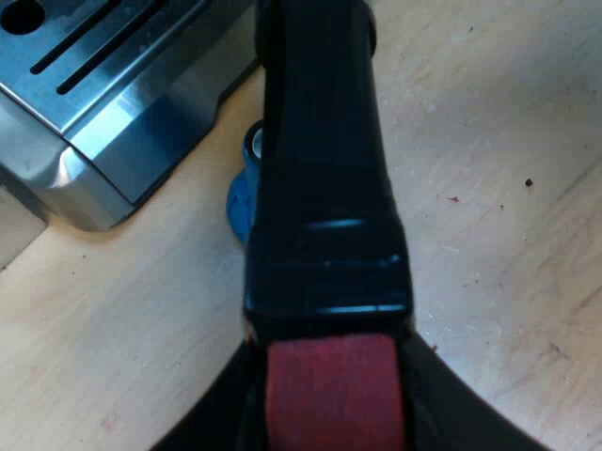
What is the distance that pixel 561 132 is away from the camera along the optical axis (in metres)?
0.30

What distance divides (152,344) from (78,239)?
0.06 m

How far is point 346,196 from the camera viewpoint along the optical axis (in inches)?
3.63

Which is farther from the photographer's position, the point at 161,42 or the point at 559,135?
the point at 559,135

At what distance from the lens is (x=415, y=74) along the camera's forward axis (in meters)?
0.31

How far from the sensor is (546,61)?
1.023 feet

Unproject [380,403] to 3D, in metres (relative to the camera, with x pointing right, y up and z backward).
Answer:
(0.010, -0.024, -0.084)

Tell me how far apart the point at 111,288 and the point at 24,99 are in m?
0.09

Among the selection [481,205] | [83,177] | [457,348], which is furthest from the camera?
[481,205]

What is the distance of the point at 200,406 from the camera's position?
8.5 cm

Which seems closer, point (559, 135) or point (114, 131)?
point (114, 131)

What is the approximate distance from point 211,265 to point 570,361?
17.0cm

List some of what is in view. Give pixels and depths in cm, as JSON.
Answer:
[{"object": "red block", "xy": [331, 413], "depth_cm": 8.3}, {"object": "long black handle", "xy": [324, 169], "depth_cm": 9.4}]

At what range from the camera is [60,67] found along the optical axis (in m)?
0.24

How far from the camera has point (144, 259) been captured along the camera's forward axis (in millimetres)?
270

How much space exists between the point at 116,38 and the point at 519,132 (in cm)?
20.0

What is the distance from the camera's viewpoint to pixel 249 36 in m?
0.27

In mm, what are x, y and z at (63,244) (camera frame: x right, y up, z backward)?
(-116, -2, -272)
